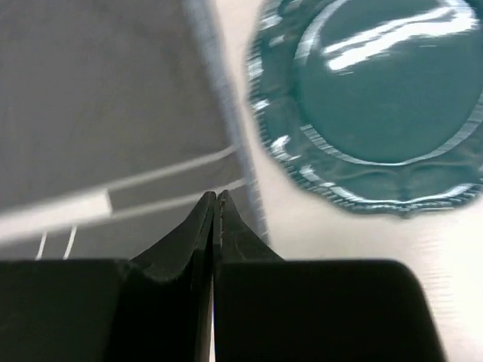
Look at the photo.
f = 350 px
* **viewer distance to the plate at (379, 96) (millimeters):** 257
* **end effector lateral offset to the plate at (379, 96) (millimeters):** right: 117
